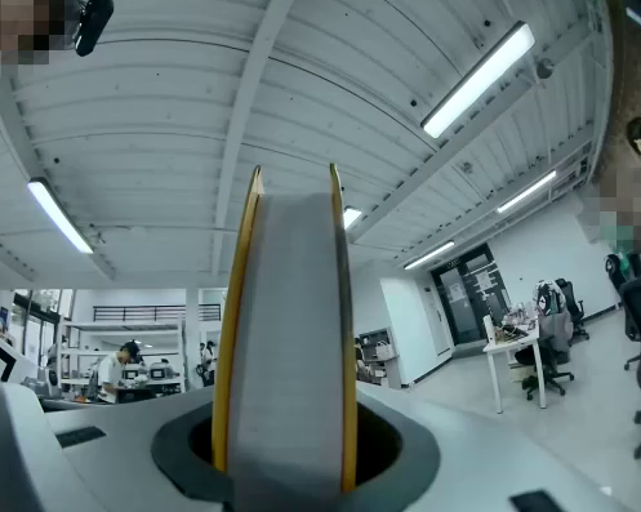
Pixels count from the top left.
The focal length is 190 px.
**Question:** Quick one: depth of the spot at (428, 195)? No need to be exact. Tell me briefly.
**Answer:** Roughly 2.7 m.

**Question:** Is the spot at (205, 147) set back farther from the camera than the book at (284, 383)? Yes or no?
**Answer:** Yes.

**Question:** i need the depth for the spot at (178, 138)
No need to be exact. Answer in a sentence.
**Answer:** The depth is 1.2 m.

